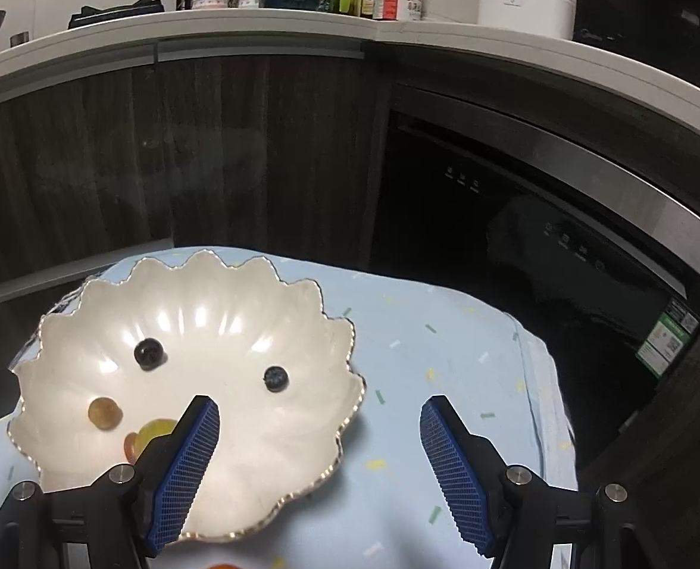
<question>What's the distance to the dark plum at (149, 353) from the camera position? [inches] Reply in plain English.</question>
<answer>Looks like 11.4 inches.</answer>
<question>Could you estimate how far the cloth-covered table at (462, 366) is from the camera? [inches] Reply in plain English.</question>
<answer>13.8 inches.</answer>
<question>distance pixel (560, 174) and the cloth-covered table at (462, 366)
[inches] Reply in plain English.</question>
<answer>Somewhere around 10.0 inches.</answer>
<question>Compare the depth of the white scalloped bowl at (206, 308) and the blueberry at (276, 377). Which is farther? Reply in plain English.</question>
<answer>That's the white scalloped bowl.</answer>
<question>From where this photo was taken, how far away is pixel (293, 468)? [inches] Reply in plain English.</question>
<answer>Depth: 9.0 inches.</answer>
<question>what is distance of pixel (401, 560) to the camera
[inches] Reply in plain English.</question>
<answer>Approximately 7.7 inches.</answer>
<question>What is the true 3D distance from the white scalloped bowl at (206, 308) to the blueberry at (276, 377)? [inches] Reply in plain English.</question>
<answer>I get 4.3 inches.</answer>
